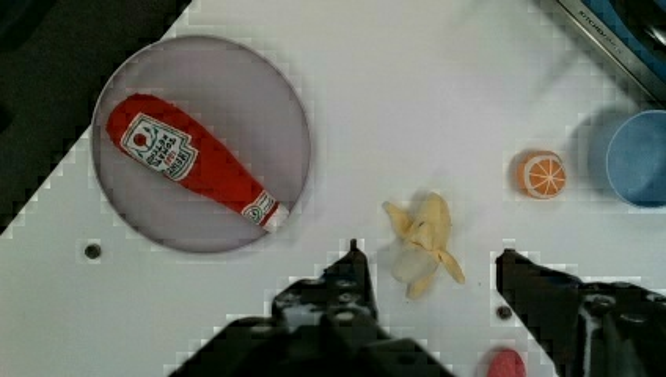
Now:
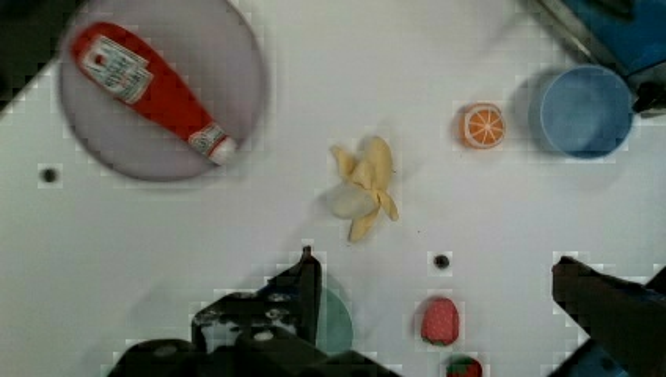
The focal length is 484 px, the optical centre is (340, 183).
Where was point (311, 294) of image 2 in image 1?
on the gripper
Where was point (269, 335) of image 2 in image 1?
on the gripper
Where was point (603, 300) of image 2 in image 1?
on the gripper
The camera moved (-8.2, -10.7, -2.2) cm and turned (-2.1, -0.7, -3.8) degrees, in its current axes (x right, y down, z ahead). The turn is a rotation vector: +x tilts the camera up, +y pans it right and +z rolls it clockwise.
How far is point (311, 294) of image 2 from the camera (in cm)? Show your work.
Match in image 1: it moves with the camera, so can't triangulate
Depth by eye ≈ 12.8 cm
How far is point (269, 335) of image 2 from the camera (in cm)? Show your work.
Match in image 1: it moves with the camera, so can't triangulate
Depth by eye ≈ 10.1 cm
